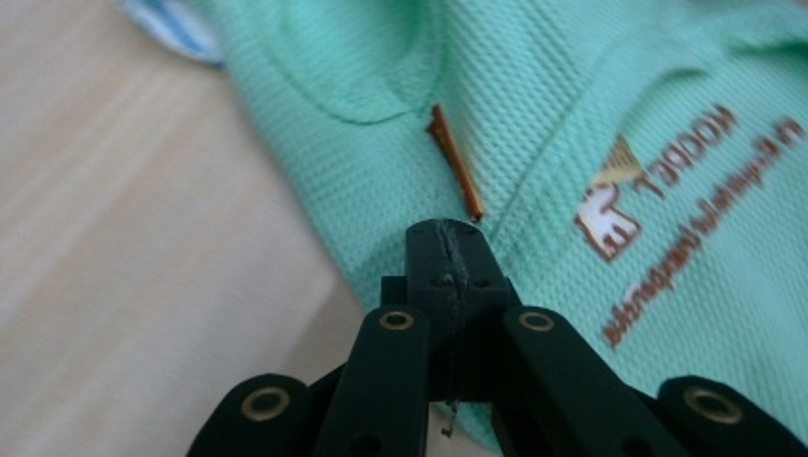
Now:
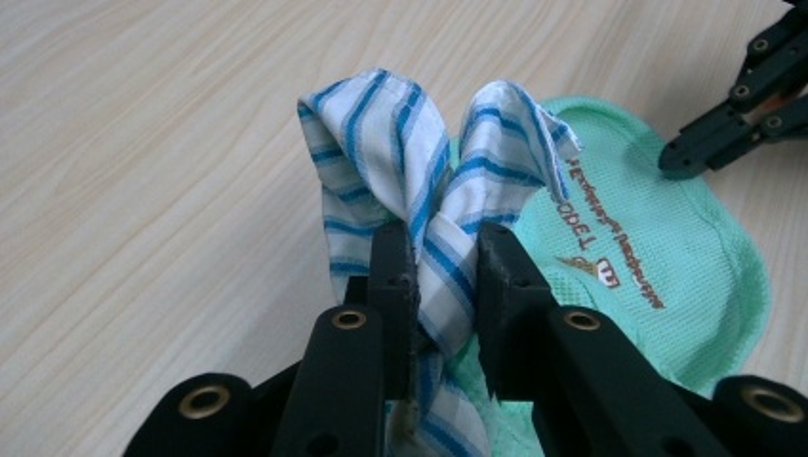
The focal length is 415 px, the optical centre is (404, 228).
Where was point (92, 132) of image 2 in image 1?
out of view
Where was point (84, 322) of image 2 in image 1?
out of view
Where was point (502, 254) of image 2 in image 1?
on the gripper
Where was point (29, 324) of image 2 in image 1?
out of view
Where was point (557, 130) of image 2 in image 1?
moved
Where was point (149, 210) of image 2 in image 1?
out of view
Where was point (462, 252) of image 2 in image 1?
moved
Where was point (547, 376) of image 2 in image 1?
on the gripper
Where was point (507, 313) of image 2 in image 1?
on the gripper
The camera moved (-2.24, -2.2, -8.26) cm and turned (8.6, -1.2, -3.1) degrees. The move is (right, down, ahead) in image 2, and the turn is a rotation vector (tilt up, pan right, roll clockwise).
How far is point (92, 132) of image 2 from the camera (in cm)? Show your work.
In image 1: out of view, so can't triangulate
Depth by eye ≈ 22.8 cm
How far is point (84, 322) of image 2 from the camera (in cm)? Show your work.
In image 1: out of view, so can't triangulate
Depth by eye ≈ 18.7 cm
